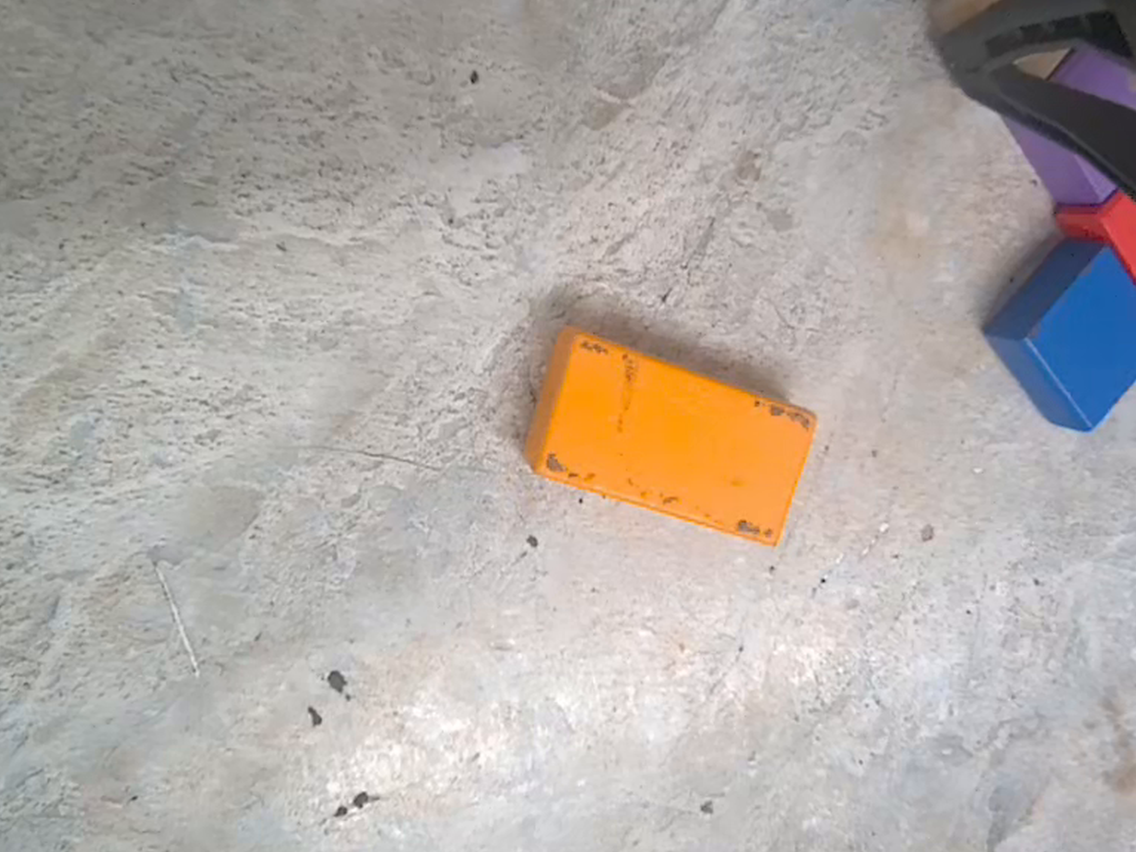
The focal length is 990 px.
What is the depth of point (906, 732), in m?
0.252
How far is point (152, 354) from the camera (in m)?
0.193
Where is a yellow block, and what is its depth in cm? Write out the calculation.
Position in the image: (645, 434)
Edges: (540, 396), (798, 481)
Apparent span = sqrt((798 - 540)^2 + (481 - 396)^2) = 272 px
Physical span ≈ 5.9 cm
Distance from the camera = focal length * physical span / apparent span = 990 * 5.9 / 272 = 21.5 cm
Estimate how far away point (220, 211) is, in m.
0.192
